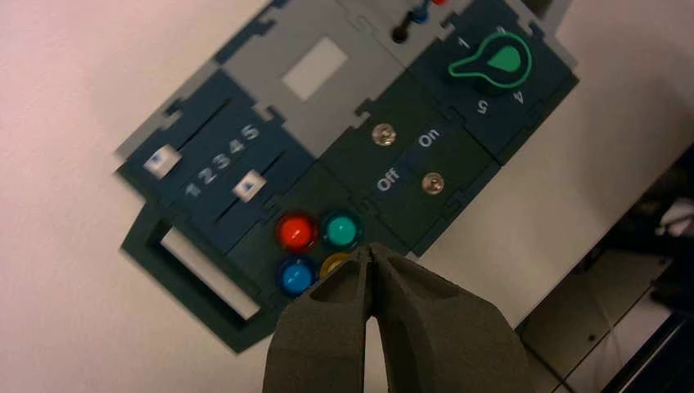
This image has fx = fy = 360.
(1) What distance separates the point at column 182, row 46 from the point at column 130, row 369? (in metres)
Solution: 0.318
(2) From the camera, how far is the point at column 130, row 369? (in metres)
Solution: 0.339
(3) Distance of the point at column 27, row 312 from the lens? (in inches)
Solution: 13.1
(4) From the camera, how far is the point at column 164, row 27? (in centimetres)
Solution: 34.4
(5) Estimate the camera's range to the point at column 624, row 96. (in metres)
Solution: 0.385
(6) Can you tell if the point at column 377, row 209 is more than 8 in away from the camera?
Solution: yes
